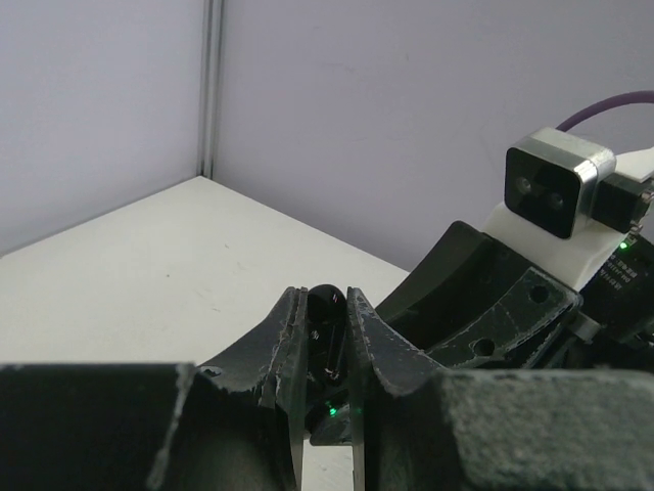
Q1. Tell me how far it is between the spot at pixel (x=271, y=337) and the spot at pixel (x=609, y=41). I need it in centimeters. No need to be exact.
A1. Looks like 63 centimeters.

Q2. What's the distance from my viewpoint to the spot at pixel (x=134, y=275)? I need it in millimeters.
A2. About 571 millimeters.

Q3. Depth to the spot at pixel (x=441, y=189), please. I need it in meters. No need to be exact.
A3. That's 0.68 meters.

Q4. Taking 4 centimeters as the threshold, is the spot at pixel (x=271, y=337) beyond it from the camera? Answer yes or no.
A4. Yes

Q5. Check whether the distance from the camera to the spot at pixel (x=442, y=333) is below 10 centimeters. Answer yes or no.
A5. No

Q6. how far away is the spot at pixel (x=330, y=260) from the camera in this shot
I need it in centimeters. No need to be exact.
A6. Looks like 71 centimeters.

